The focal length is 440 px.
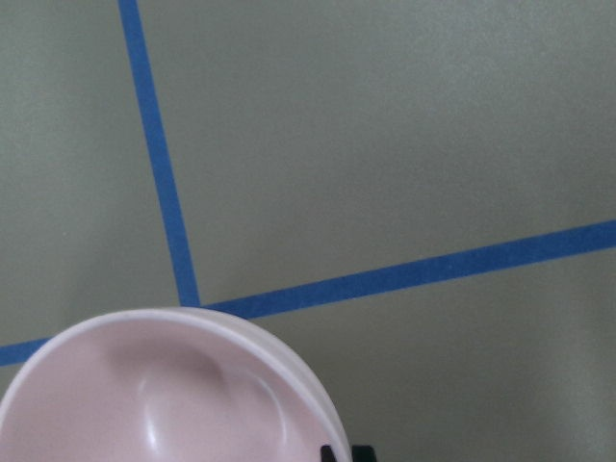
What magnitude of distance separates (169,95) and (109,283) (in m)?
0.097

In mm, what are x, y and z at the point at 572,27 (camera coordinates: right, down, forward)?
(103, -79, 173)

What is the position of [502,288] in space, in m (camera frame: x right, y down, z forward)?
(0.078, 0.024, 0.178)

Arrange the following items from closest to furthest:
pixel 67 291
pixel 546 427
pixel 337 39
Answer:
pixel 546 427 → pixel 337 39 → pixel 67 291

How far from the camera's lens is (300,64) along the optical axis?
0.657 feet

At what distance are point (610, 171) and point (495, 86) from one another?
55 millimetres

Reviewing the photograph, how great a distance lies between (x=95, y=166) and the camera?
224 mm

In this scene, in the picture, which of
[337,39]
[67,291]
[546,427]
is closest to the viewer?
[546,427]

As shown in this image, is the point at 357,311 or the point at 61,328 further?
the point at 61,328

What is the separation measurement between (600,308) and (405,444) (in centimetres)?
9.4

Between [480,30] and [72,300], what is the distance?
229 mm

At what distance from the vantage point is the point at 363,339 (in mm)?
190

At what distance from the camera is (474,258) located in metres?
0.181

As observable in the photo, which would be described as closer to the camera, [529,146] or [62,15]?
[529,146]

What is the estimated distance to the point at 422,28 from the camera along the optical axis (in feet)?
0.617

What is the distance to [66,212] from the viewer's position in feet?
0.747

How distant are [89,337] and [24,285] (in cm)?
9.1

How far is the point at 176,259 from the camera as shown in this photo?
0.700 feet

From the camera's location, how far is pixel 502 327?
0.177 m

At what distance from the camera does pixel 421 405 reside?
0.605 ft

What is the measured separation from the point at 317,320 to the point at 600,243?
0.117 metres

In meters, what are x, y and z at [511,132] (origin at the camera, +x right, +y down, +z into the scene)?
(0.082, -0.039, 0.178)

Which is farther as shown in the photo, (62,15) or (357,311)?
(62,15)
